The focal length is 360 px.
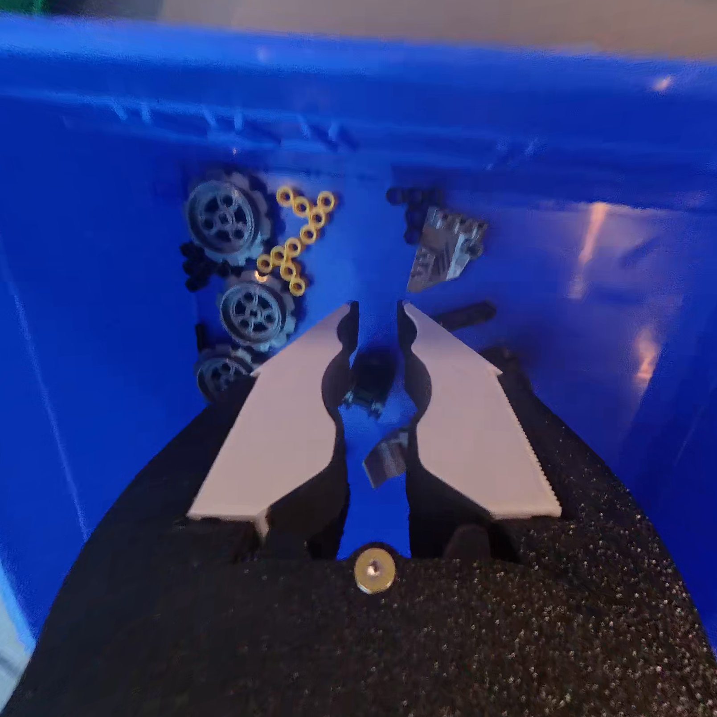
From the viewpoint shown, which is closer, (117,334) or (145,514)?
(145,514)

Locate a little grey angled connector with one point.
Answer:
(385, 457)

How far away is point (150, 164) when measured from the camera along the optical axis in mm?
145

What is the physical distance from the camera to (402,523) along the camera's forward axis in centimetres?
22.6

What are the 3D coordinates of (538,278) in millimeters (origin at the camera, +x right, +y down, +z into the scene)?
(85, -38, 160)

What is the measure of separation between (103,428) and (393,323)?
130 millimetres

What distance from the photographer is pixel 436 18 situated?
128 mm

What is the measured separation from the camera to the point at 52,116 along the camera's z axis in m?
0.108

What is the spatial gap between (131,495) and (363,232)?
0.434ft

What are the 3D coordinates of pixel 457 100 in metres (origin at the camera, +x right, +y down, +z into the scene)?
(0.018, -0.047, 0.061)

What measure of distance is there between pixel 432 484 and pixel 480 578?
0.020 metres

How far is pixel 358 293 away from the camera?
0.576 feet

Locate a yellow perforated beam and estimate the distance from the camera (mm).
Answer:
(305, 237), 161 mm

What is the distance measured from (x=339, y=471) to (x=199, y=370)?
0.140 metres

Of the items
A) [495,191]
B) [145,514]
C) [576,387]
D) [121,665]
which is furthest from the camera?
[576,387]

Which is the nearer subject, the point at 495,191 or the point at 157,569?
the point at 157,569

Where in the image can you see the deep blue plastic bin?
[96, 285]

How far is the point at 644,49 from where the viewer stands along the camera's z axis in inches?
4.73

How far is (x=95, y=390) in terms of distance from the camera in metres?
0.147

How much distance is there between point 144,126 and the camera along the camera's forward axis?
105mm
